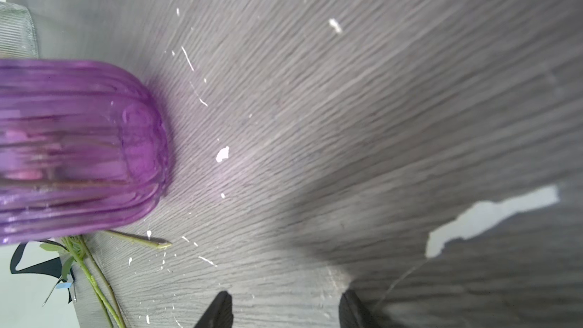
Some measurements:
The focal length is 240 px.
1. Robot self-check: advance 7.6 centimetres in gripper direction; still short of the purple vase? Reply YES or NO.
NO
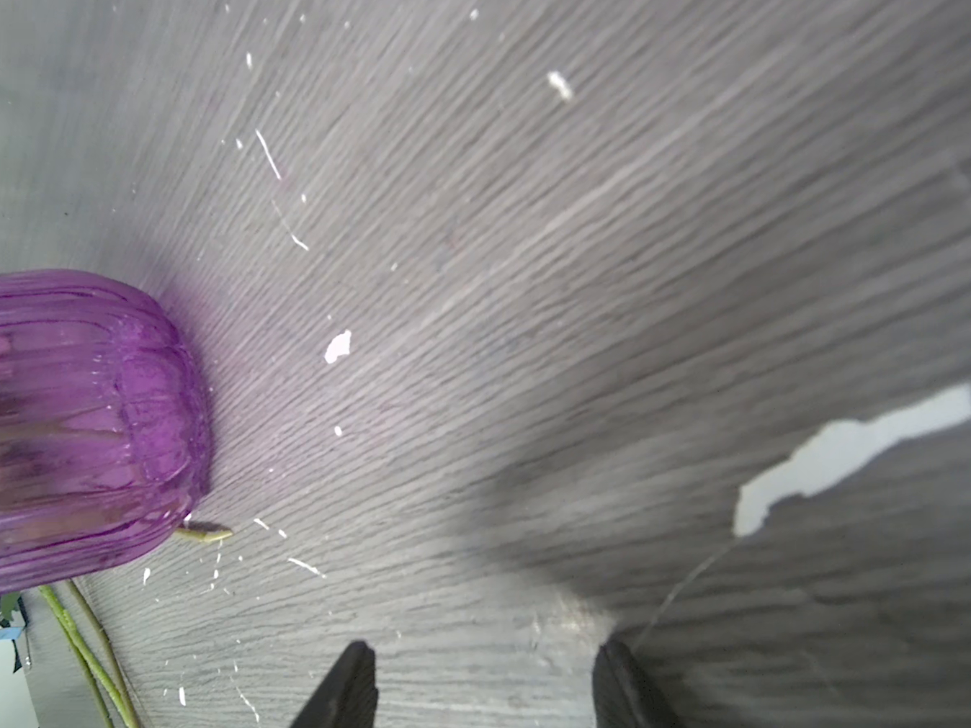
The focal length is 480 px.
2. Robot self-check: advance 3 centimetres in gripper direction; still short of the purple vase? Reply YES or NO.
YES
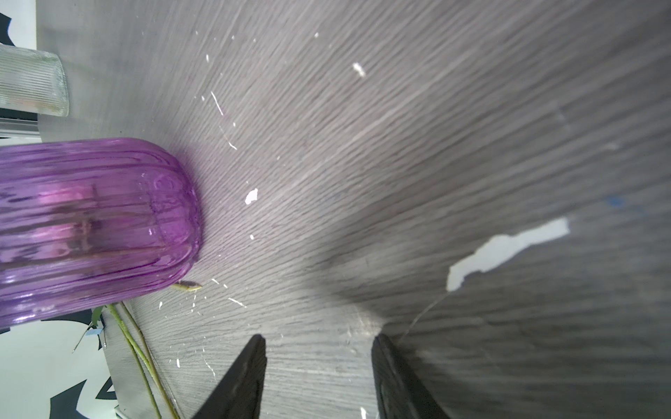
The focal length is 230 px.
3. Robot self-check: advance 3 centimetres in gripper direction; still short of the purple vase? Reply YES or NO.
YES
